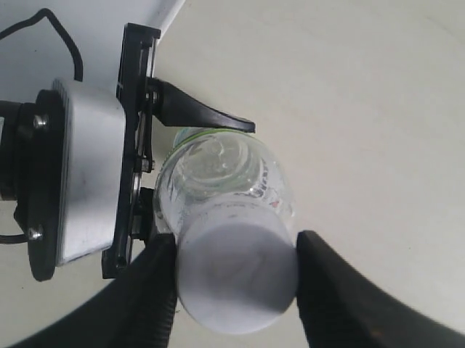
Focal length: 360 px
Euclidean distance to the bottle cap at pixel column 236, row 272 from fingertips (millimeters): 19
